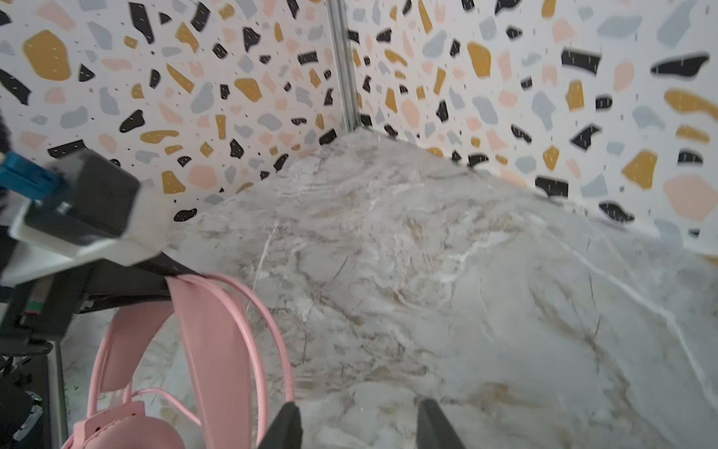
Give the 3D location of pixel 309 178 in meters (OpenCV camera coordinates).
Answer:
(-0.107, -0.092, 0.718)

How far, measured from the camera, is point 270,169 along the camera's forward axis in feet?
2.73

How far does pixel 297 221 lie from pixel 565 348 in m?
0.45

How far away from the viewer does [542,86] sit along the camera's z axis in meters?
0.52

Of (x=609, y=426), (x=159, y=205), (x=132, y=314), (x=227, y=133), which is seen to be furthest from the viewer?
(x=227, y=133)

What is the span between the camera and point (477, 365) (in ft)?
1.22

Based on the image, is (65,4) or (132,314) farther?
(65,4)

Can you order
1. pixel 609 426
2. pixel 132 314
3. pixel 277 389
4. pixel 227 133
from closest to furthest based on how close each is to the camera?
pixel 132 314
pixel 609 426
pixel 277 389
pixel 227 133

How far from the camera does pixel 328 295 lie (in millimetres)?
475

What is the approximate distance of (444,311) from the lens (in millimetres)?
429

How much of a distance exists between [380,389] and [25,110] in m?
0.67

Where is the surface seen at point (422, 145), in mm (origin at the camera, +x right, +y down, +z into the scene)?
(150, -173, 779)

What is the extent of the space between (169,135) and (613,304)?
0.78 metres

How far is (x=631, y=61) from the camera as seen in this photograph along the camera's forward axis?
1.398ft

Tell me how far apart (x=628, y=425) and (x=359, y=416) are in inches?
10.13

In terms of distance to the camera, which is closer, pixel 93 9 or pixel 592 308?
pixel 592 308

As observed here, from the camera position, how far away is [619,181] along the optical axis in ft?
1.63

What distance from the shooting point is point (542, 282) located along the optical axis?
0.44 m

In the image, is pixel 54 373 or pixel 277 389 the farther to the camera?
pixel 54 373

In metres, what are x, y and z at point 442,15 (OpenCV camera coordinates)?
(0.149, -0.348, 0.594)

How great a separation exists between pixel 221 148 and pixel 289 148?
0.551 ft

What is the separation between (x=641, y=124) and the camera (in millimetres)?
446

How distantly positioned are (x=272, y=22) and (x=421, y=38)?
0.32 metres
